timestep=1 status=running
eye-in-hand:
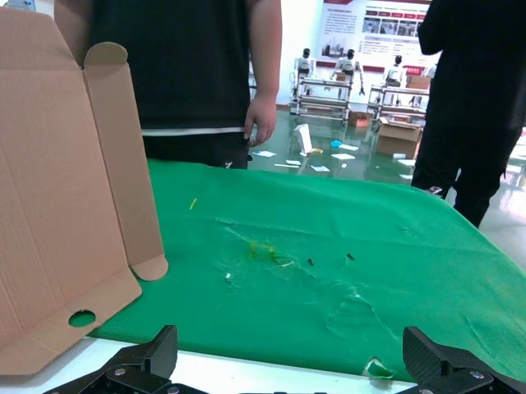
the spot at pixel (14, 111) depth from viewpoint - 26.9 cm
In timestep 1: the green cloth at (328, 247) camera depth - 50.1 cm
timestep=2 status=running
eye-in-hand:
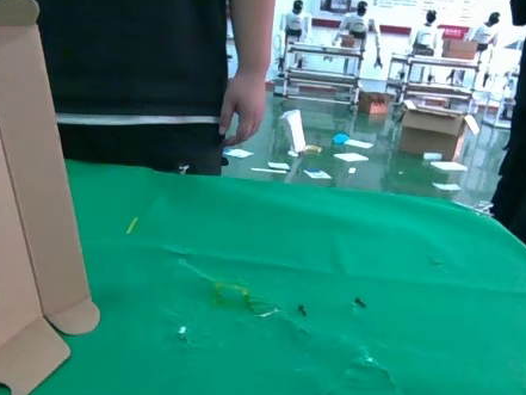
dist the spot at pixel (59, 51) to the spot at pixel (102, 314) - 53.1 cm
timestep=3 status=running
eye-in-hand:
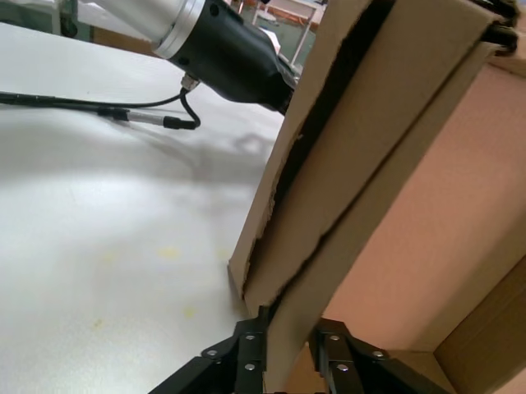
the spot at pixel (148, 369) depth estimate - 18.2 cm
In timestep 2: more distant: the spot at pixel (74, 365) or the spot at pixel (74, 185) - the spot at pixel (74, 185)
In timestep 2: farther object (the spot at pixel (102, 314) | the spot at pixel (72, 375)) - the spot at pixel (102, 314)
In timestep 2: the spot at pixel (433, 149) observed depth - 406.7 cm
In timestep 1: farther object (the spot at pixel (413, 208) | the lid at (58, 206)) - the spot at pixel (413, 208)
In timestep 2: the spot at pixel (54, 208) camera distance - 38.2 cm
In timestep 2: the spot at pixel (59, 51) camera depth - 76.7 cm
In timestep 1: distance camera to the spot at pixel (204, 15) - 71.4 cm
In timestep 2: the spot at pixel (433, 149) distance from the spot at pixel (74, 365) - 408.1 cm
